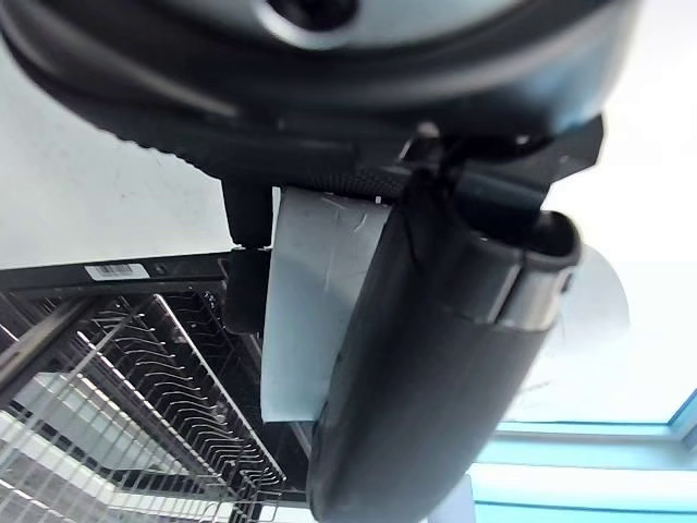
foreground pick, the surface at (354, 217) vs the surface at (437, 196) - the surface at (437, 196)
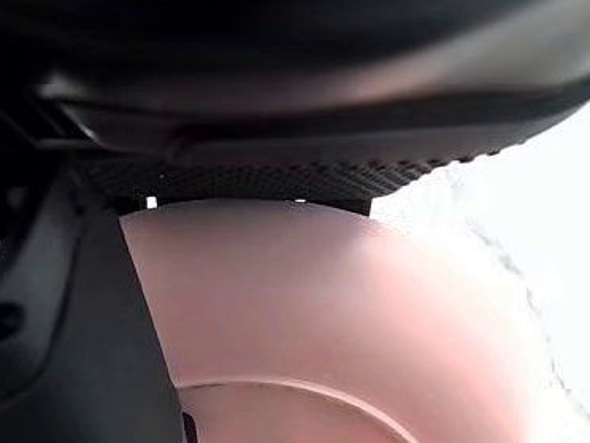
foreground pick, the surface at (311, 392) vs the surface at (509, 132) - the surface at (509, 132)
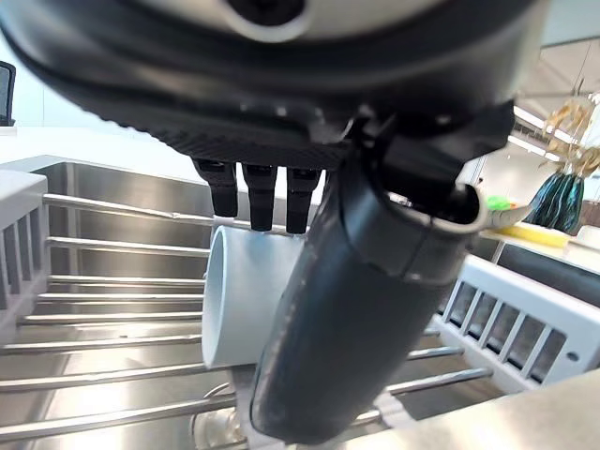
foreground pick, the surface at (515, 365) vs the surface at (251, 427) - the surface at (251, 427)
